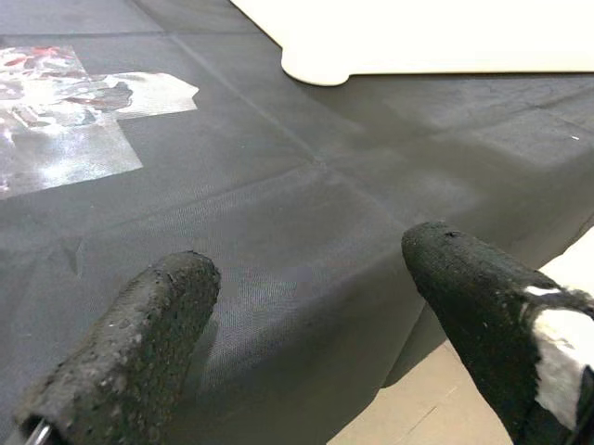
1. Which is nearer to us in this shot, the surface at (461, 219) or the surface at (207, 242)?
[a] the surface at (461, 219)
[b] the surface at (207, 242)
[b]
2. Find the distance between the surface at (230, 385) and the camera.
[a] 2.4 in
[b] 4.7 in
[b]
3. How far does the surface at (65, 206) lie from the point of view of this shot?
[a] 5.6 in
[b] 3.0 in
[a]
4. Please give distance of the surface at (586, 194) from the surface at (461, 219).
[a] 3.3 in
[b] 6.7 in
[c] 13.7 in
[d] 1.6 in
[b]
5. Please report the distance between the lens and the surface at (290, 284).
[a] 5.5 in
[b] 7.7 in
[a]
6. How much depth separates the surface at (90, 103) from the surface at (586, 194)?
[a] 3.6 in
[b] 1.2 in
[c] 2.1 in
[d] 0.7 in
[a]
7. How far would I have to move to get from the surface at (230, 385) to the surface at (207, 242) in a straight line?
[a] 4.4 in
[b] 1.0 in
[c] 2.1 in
[c]
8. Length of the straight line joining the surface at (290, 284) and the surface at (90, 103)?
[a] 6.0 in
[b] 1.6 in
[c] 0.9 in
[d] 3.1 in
[a]
